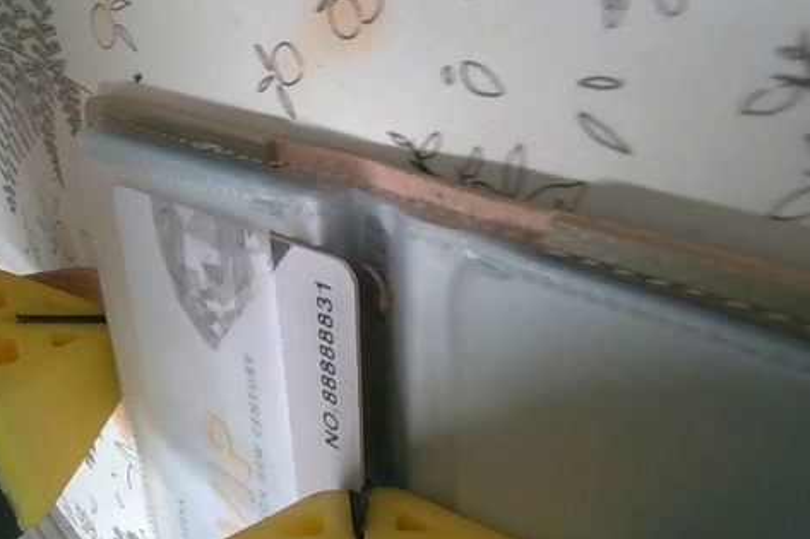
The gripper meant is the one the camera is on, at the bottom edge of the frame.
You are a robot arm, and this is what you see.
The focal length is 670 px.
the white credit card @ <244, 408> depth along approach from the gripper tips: 1.5cm
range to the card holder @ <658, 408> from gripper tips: 4.8cm
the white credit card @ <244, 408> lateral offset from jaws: Left by 1.7cm
